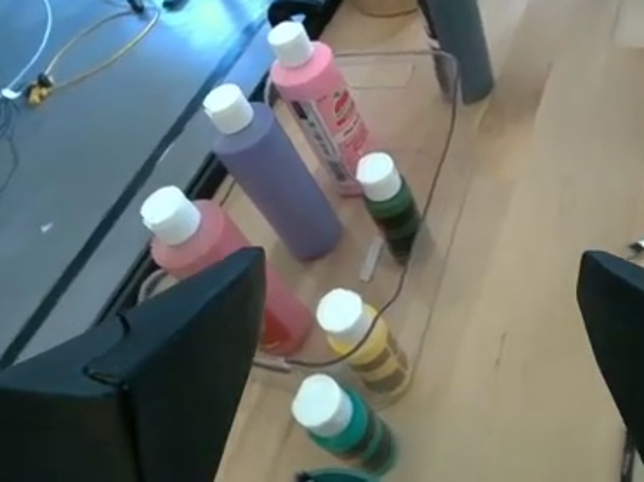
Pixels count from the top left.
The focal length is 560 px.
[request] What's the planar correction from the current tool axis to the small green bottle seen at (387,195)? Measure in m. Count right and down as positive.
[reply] (0.002, 0.086)
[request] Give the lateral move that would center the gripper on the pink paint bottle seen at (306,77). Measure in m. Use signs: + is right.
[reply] -0.055
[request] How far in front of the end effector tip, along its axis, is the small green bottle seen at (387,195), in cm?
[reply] 25.4
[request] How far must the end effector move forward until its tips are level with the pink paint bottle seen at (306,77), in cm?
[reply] 30.7
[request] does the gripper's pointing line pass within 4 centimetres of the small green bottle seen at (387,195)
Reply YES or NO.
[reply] NO
